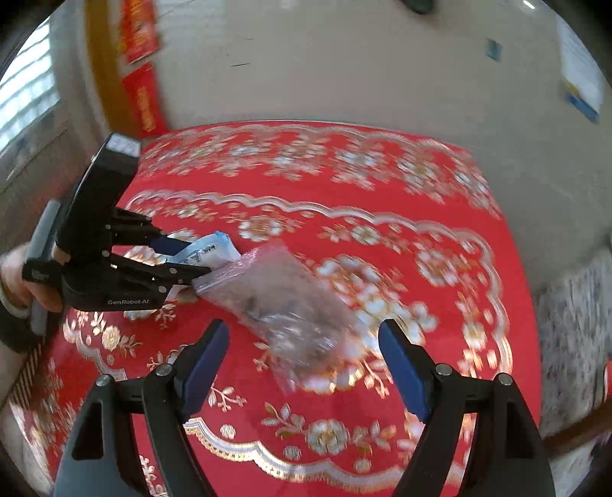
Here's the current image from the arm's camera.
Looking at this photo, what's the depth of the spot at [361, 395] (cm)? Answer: Approximately 15.0 centimeters.
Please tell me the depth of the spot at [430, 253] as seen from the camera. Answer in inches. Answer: Approximately 8.9 inches.
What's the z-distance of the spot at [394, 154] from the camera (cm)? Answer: Approximately 36.2 centimeters.
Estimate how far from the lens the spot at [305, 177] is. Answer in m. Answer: Approximately 0.322 meters.
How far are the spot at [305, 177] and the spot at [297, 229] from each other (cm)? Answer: Approximately 10.5 centimeters.
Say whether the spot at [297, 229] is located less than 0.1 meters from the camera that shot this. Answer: No.
